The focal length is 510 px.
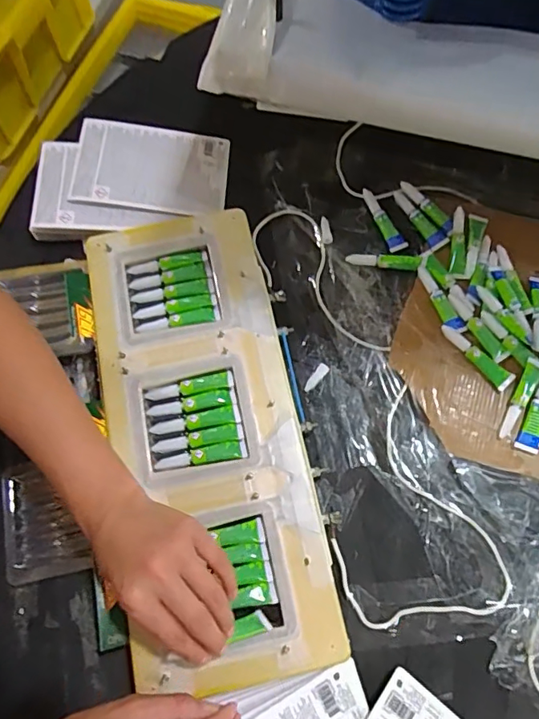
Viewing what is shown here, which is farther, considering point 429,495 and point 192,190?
point 192,190

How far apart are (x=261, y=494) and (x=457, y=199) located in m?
0.39

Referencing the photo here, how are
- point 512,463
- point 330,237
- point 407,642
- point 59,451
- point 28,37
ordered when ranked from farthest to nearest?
point 28,37
point 330,237
point 512,463
point 407,642
point 59,451

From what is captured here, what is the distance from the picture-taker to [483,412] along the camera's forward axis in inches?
19.18

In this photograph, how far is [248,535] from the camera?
0.43m

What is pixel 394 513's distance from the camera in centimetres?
46.6

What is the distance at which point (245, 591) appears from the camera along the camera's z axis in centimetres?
41.6

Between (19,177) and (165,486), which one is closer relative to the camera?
(165,486)

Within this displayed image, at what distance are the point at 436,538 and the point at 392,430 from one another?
10.3 cm

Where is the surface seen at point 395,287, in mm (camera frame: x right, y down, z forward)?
(133, -76, 539)

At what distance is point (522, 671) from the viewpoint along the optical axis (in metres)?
0.42

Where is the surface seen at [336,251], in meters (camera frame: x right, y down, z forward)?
(0.073, -0.117, 0.555)

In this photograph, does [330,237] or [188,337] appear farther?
[330,237]

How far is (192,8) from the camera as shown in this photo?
3.109 ft

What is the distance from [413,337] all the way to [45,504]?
1.282 feet

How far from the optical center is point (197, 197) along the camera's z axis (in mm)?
572

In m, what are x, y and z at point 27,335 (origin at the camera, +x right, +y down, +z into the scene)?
(-0.188, -0.019, 0.396)

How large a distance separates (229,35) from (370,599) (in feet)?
1.68

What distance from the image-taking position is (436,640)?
1.410ft

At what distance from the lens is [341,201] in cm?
57.8

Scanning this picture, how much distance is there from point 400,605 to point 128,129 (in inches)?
22.58

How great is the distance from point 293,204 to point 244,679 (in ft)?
1.52

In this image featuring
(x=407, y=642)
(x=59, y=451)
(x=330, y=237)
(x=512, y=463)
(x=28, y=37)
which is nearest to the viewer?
(x=59, y=451)
